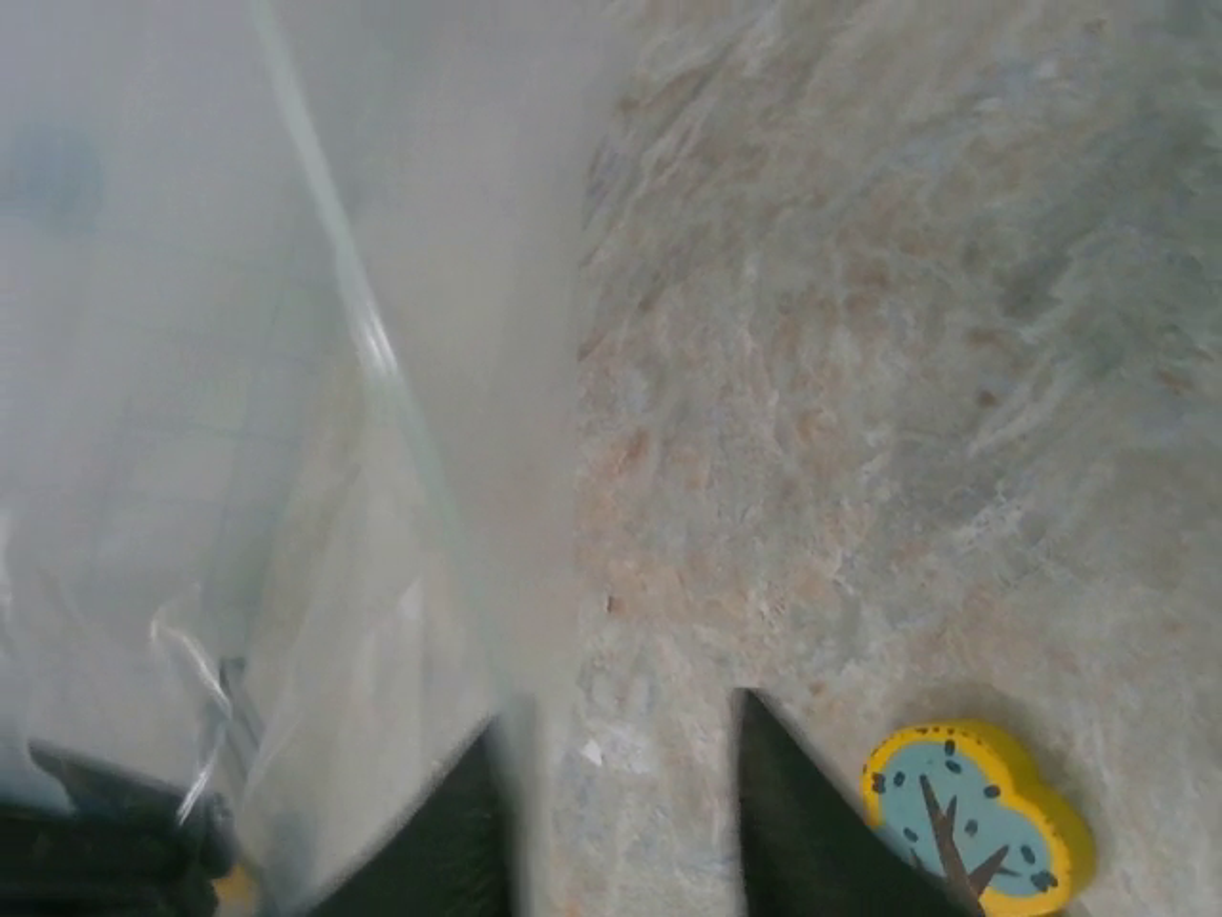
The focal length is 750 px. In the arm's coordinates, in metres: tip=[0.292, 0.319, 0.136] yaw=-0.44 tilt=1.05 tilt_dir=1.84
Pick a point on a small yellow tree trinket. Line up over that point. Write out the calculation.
Small yellow tree trinket: pixel (974, 812)
Spot straight below the gripper: (1036, 695)
Error right in the picture ≈ -0.011 m
Error up in the picture ≈ -0.025 m
Picture right, in the arm's axes = (cos(yaw), sin(yaw)) = (cos(-0.44), sin(-0.44)) = (0.905, -0.426)
Picture up, in the arm's axes = (-sin(yaw), cos(yaw)) = (0.426, 0.905)
Move = error right × picture right + error up × picture up = -0.011 × (0.905, -0.426) + (-0.025) × (0.426, 0.905) = (-0.021, -0.018) m
Goal = tip + move = (0.292, 0.319) + (-0.021, -0.018) = (0.271, 0.301) m
Distance to move = √((-0.021)² + (-0.018)²) = 0.028 m
Already lined up (within 0.02 m)? 0.028 ≥ 0.02, so no
